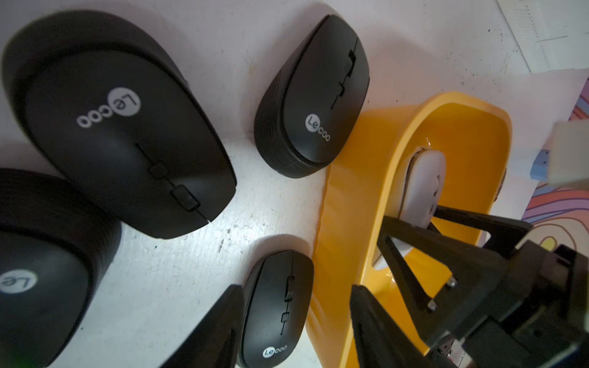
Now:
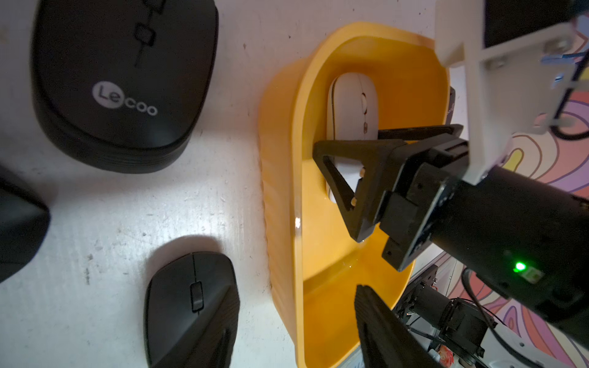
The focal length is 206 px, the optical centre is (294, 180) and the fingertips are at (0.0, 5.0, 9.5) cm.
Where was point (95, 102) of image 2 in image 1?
[304, 125]
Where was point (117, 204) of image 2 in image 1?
[258, 195]
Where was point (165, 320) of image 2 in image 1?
[264, 301]
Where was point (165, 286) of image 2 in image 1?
[271, 272]
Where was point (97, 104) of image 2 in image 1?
[305, 127]
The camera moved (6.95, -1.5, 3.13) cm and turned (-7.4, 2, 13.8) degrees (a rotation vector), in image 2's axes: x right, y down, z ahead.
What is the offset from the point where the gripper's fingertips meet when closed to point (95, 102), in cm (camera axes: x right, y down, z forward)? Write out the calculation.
Match in image 1: (304, 125)
Lens distortion: small
Without the rotation = (304, 125) rotated by (7.4, -2, -13.8) degrees = (280, 96)
Disparity in x = 280 − 95 = 185 px
Pixels from centre = 280 − 294 = -14 px
Depth = (focal length × move right − pixels from centre × move ahead) ÷ disparity = (206 × 6.95 − (-14) × 3.13) ÷ 185 = (1431.7 − (-43.82)) ÷ 185 = 1475.52 ÷ 185 = 8.0 cm
Right of the camera ≈ -7.7 cm
Down from the camera ≈ -2.8 cm
From the fingertips = (right, down, depth) − fingertips = (-7.7, -2.8, 8.0) − (0.0, 5.0, 9.5) = (-7.7, -7.8, -1.5) cm
Between the fingers? no
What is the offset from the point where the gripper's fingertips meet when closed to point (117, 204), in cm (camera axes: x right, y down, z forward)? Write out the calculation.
Match in image 1: (258, 195)
Lens distortion: small
Without the rotation = (258, 195) rotated by (7.4, -2, -13.8) degrees = (252, 178)
Disparity in x = 252 − 117 = 135 px
Pixels from centre = 252 − 294 = -42 px
Depth = (focal length × move right − pixels from centre × move ahead) ÷ disparity = (206 × 6.95 − (-42) × 3.13) ÷ 135 = (1431.7 − (-131.46)) ÷ 135 = 1563.16 ÷ 135 = 11.6 cm
Right of the camera = (x − centre x) × depth ÷ focal length = (117 − 294) × 11.6 ÷ 206 = -10.0 cm
Down from the camera = (y − centre y) × depth ÷ focal length = (204 − 180) × 11.6 ÷ 206 = 1.4 cm
From the fingertips = (right, down, depth) − fingertips = (-10.0, 1.4, 11.6) − (0.0, 5.0, 9.5) = (-10.0, -3.6, 2.1) cm
Between the fingers? no
